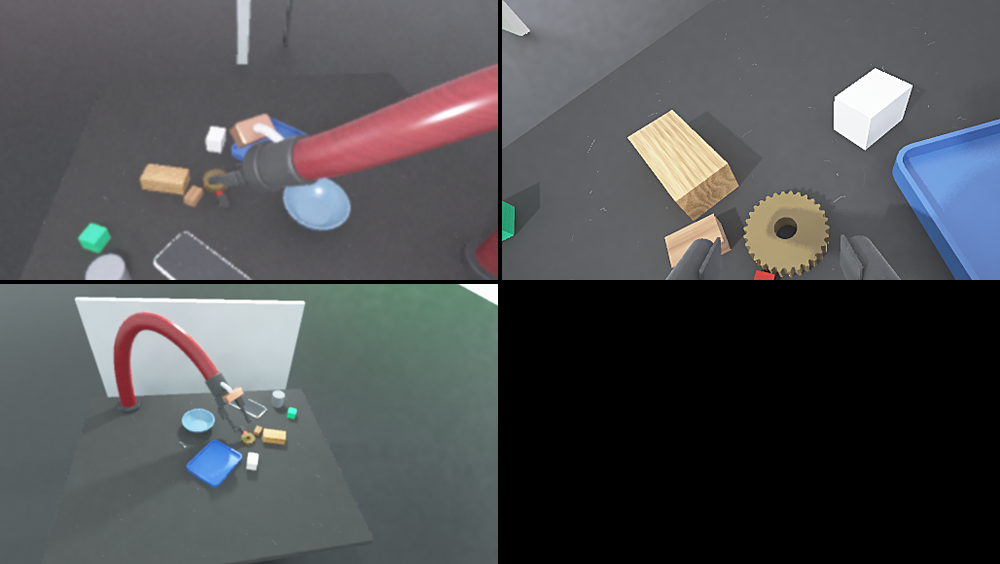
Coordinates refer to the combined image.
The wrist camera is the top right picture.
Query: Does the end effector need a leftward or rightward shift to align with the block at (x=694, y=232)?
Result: left
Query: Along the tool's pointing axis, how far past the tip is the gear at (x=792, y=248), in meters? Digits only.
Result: 0.037
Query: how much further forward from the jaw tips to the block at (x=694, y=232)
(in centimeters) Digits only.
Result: 4.9
